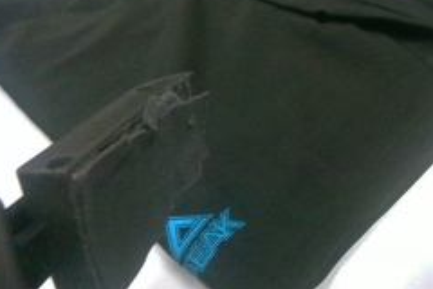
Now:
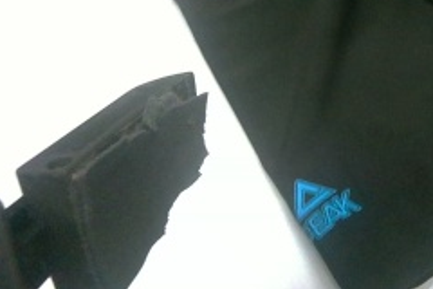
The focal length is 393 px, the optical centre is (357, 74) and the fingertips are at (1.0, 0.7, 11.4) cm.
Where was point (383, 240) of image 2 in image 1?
[274, 246]
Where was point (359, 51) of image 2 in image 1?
[216, 70]
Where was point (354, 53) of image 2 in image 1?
[211, 73]
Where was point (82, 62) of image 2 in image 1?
out of view
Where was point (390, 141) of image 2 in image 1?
[263, 148]
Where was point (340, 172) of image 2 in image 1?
[214, 195]
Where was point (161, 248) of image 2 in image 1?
out of view
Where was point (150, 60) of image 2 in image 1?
out of view
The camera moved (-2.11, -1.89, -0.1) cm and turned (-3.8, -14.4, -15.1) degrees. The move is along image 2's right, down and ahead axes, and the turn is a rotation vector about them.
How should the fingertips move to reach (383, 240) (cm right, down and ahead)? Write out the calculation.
Match in image 1: (274, 246)
Lens distortion: small
Without the rotation = (274, 246) rotated by (3.8, 14.4, 15.1) degrees = (338, 198)
Disparity in x = 338 - 383 = -45 px
Pixels from centre = 338 - 357 = -19 px
Depth = (focal length × move right - pixels from centre × move ahead) / disparity = (393 × (-2.11) - (-19) × (-0.1)) / (-45) = (-829.23 - 1.9) / (-45) = -831.13 / (-45) = 18.5 cm
Right of the camera = (x - centre x) × depth / focal length = (383 - 357) × 18.5 / 393 = 1.2 cm
Down from the camera = (y - centre y) × depth / focal length = (240 - 74) × 18.5 / 393 = 7.8 cm
From the fingertips = (right, down, depth) - fingertips = (1.2, 7.8, 18.5) - (1.0, 0.7, 11.4) = (0.2, 7.1, 7.1) cm
Between the fingers? no
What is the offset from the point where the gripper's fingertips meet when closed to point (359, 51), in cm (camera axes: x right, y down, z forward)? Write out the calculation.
Match in image 1: (216, 70)
Lens distortion: small
Without the rotation = (216, 70) rotated by (3.8, 14.4, 15.1) degrees = (328, 23)
Disparity in x = 328 - 359 = -31 px
Pixels from centre = 328 - 357 = -29 px
Depth = (focal length × move right - pixels from centre × move ahead) / disparity = (393 × (-2.11) - (-29) × (-0.1)) / (-31) = (-829.23 - 2.9) / (-31) = -832.13 / (-31) = 26.8 cm
Right of the camera = (x - centre x) × depth / focal length = (359 - 357) × 26.8 / 393 = 0.1 cm
Down from the camera = (y - centre y) × depth / focal length = (51 - 74) × 26.8 / 393 = -1.6 cm
From the fingertips = (right, down, depth) - fingertips = (0.1, -1.6, 26.8) - (1.0, 0.7, 11.4) = (-0.9, -2.3, 15.4) cm
Between the fingers? no
